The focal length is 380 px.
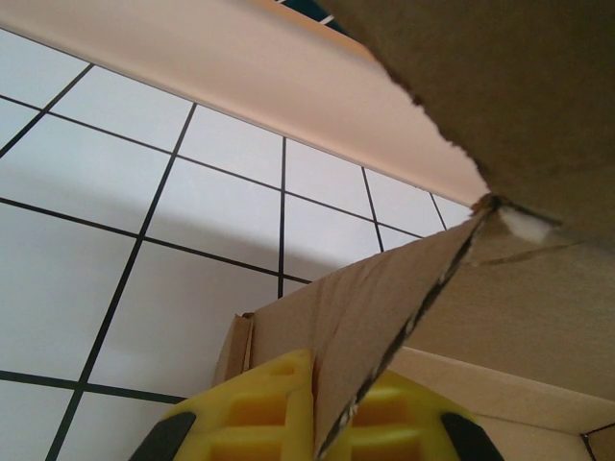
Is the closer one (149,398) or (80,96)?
(149,398)

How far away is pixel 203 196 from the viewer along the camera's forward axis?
30.3cm

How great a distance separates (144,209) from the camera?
268 mm

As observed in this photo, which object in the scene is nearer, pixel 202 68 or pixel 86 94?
pixel 86 94

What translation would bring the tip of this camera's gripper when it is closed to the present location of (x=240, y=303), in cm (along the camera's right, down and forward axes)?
(-4.4, 1.2, 15.5)

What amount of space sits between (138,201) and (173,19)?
0.217 meters

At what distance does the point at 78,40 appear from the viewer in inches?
15.01

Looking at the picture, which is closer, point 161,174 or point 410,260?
point 410,260

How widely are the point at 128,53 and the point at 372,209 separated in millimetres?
303

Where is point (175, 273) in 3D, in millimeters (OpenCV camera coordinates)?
(-83, 26, 243)

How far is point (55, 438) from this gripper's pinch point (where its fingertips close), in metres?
0.139

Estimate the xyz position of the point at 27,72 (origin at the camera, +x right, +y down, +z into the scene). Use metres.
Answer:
(-0.233, -0.134, 0.315)

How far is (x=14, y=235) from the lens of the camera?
215mm

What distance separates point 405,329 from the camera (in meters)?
0.059

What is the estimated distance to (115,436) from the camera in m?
0.171

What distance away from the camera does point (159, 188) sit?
0.288 meters

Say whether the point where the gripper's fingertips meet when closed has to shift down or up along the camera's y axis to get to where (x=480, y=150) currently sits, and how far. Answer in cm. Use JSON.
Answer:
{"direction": "up", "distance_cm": 4.5}

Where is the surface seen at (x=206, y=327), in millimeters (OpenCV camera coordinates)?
(-60, 56, 227)

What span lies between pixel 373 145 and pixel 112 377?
1.277 ft

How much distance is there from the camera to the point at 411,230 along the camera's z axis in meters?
0.403

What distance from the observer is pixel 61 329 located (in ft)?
0.627

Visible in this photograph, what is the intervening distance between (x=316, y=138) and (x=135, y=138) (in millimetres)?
223

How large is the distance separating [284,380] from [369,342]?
2.1 cm

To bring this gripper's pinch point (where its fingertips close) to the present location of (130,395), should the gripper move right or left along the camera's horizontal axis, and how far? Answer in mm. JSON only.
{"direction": "left", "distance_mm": 87}

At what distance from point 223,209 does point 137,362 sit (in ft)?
0.452

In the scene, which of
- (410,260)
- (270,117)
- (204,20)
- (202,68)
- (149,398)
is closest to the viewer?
(410,260)

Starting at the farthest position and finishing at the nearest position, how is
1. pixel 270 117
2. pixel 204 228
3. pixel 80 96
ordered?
pixel 270 117 > pixel 80 96 > pixel 204 228
